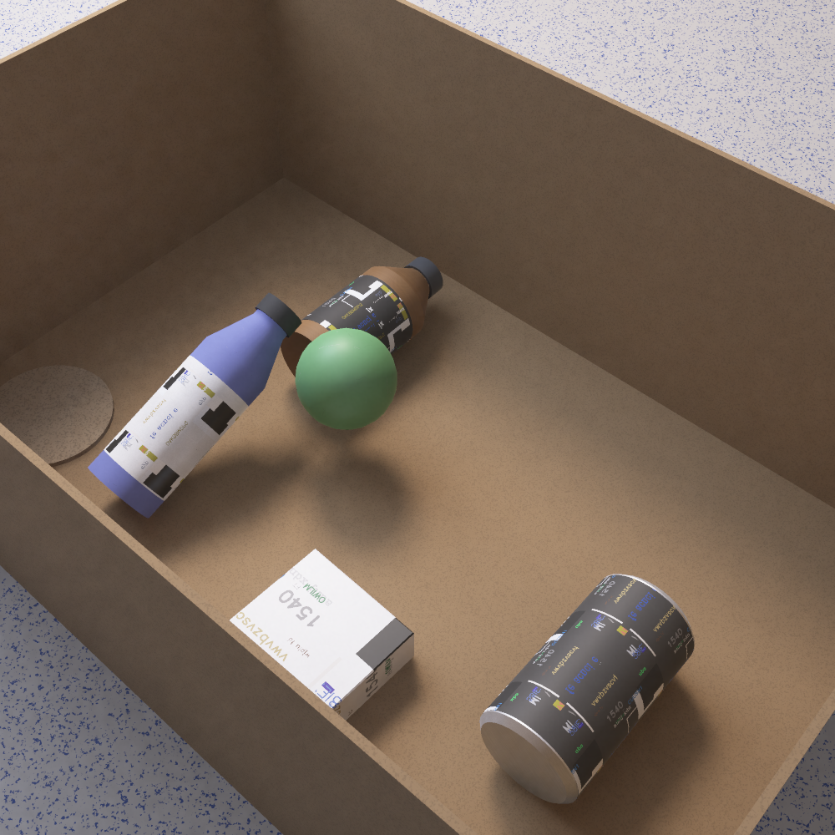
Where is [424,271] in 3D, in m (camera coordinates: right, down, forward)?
(0.005, -0.108, 0.828)

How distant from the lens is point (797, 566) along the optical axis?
718 millimetres

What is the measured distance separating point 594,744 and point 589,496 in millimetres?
206

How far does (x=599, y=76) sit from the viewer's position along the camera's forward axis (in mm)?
1073

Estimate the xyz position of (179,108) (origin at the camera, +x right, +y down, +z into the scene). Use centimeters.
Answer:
(-17.7, -23.0, 82.9)

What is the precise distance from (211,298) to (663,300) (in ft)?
1.15

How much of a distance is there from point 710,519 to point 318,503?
0.856 ft

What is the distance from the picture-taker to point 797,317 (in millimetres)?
672

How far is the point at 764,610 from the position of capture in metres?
0.70

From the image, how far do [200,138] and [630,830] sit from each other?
583mm

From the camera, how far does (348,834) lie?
505mm

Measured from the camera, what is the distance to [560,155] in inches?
28.58

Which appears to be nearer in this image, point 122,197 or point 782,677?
point 782,677

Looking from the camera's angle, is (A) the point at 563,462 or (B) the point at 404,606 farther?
(A) the point at 563,462

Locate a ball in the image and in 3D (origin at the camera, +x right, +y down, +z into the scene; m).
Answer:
[346,378], at (-0.045, -0.024, 0.699)

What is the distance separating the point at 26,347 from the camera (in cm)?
83.6

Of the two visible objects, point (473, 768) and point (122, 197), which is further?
point (122, 197)

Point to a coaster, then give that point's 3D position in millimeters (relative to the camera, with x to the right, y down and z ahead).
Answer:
(57,411), at (-256, -4, 791)

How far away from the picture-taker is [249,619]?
0.66m
